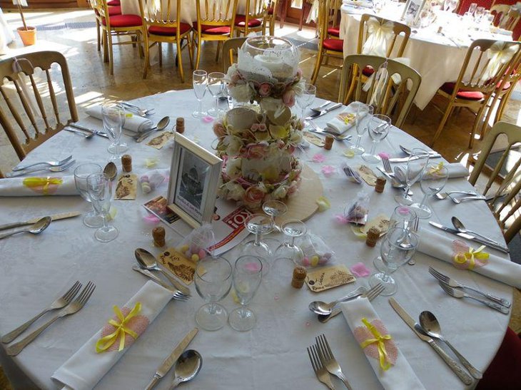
closer one? the white napkin at (129, 120) / the silver spoon at (436, 334)

The silver spoon.

Depth reading at the silver knife at (432, 344)?

Approximately 871 millimeters.

Guess how far the wine glass at (245, 291) is from the lens.

Approximately 858 millimeters.

From where the camera is, is the silver fork at (60, 314) the more distant one compared to the photo in frame at (193, 182)? (yes/no)

No.

